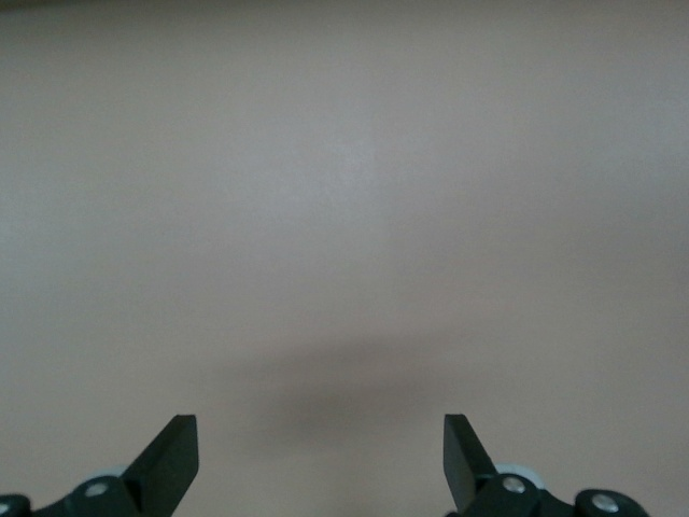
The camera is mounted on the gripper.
Guess how far the spot at pixel (359, 444) is from the lens. [cm] Format: JSON
Answer:
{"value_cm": 61.4}
camera to the spot at pixel (326, 115) distance pls
[cm] Format: JSON
Answer:
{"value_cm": 58.8}
camera to the spot at pixel (444, 337) distance pls
[cm] Format: JSON
Answer:
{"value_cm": 60.8}
the camera and the spot at pixel (446, 165) less than 100 cm apart? Format: JSON
Answer:
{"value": true}
How far off is the spot at pixel (305, 389) from whoever took this picture? [cm] Format: JSON
Answer:
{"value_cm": 60.8}
Need depth of the spot at pixel (168, 313) from the camera. [cm] Format: JSON
Answer:
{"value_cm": 59.8}
